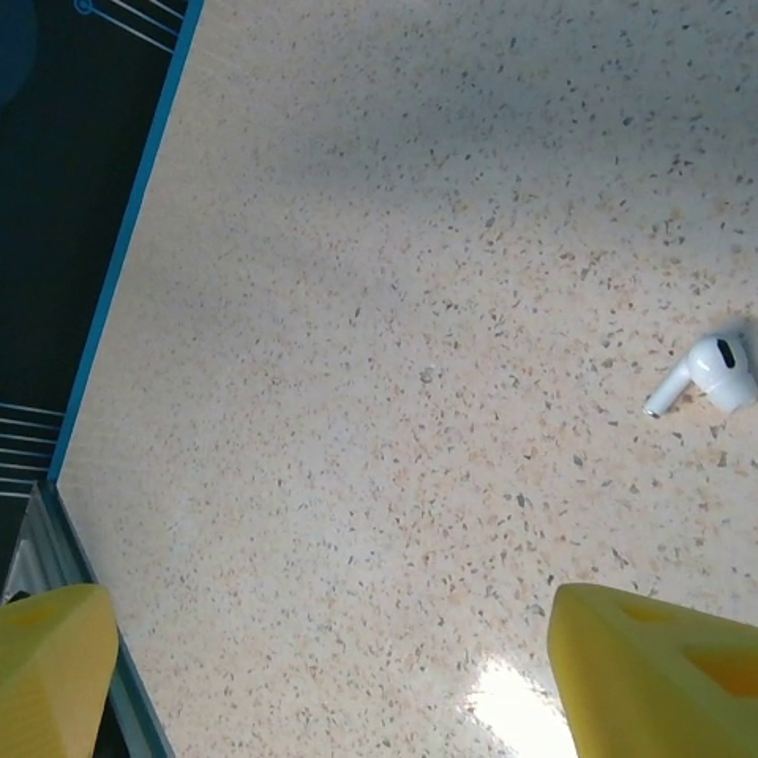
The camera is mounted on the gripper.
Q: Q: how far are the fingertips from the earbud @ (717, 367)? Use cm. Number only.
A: 14.2
